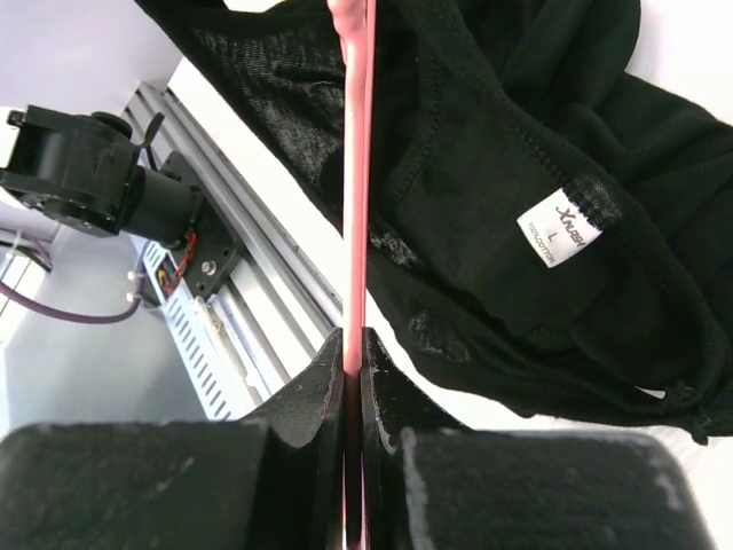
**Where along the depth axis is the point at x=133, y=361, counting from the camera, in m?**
0.457 metres

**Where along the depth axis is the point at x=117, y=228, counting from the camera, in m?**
0.379 metres

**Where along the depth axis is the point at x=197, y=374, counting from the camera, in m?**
0.386 metres

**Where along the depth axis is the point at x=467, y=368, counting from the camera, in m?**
0.216 metres

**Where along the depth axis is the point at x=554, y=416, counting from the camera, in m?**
0.200 metres

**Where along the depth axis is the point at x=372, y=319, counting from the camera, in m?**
0.293 metres

